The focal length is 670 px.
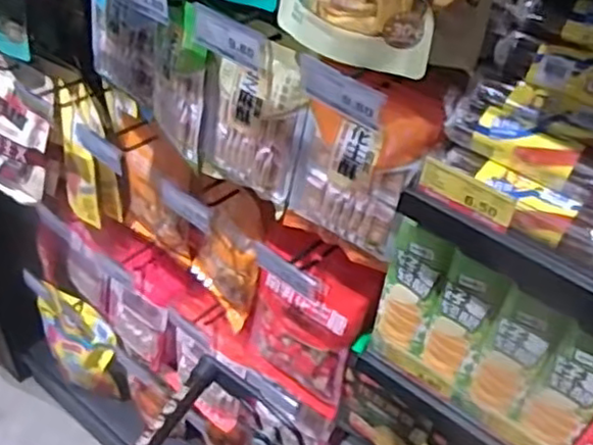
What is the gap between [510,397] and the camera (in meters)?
0.758

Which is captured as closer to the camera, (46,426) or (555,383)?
(555,383)

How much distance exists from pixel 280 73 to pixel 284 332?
0.417 metres

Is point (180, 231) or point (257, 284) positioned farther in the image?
point (180, 231)

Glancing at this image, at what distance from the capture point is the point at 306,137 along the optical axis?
794 mm

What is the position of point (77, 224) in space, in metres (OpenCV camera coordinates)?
(-0.457, 0.003, 1.379)

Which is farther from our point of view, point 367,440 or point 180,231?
point 180,231

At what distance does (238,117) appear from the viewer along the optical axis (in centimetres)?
83.1

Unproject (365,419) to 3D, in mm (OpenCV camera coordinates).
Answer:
(105, 299, 1024)

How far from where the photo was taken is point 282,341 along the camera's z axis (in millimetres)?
1028

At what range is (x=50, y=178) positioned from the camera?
1.306 m

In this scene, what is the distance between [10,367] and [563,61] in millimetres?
1721

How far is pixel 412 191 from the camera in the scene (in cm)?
65.9

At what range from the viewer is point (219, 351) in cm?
121.7

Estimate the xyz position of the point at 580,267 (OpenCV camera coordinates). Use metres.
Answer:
(0.247, 0.040, 0.600)

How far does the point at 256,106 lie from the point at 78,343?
101.8 centimetres

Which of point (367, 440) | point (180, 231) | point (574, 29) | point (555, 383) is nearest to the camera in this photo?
point (574, 29)

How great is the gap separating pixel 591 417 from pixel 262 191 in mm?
449

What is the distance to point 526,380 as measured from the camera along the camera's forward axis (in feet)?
2.382

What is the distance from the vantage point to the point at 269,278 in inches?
39.75

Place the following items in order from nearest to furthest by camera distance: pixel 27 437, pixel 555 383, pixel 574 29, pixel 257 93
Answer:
pixel 574 29 → pixel 555 383 → pixel 257 93 → pixel 27 437

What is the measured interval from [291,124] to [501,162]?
10.35 inches

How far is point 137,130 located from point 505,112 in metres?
0.685
